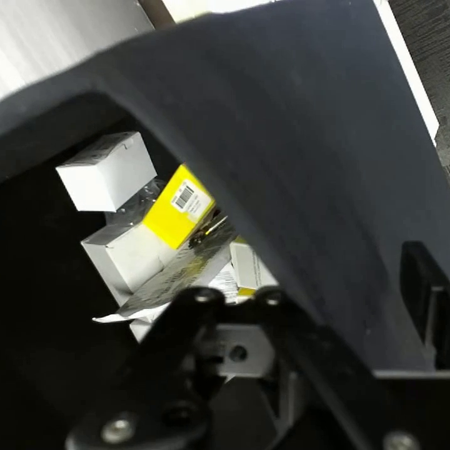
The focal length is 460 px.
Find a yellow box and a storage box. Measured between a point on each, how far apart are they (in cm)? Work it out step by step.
Yellow box: at (181, 208), depth ≈ 45.2 cm
Storage box: at (109, 170), depth ≈ 45.7 cm
Offset across the image ≈ 8.3 cm
Depth offset = 45.7 − 45.2 = 0.5 cm
Straight-line distance = √(offset across the image² + depth offset²) = √(8.3² + 0.5²) = 8.3 cm
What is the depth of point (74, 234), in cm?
47.2
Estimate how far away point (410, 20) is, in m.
1.187
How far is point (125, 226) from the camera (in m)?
0.488
